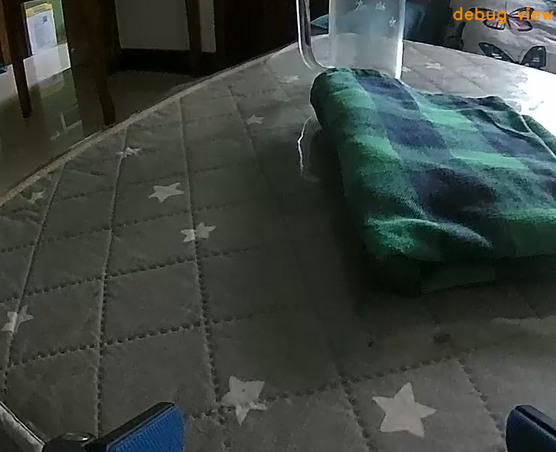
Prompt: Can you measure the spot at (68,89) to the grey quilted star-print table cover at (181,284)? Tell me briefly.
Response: Around 122.0 inches.

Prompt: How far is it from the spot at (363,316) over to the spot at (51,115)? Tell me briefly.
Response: Roughly 110.4 inches in a straight line.

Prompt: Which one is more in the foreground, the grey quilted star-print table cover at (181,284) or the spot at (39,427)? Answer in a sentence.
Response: The spot at (39,427) is closer to the camera.

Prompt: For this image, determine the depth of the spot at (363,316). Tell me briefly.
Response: Depth: 9.4 inches.

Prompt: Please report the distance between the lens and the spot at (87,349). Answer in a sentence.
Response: The spot at (87,349) sits about 9.1 inches away.

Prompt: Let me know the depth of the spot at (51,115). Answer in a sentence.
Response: The depth is 102.6 inches.

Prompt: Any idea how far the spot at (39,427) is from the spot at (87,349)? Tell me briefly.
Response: Straight line: 1.9 inches.

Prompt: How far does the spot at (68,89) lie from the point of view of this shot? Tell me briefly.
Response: 115.4 inches or so.

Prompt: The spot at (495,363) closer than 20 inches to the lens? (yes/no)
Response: yes

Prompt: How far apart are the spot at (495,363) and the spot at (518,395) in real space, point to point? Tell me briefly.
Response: About 0.8 inches, straight-line.

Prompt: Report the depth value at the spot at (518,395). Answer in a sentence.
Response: It's about 7.6 inches away.

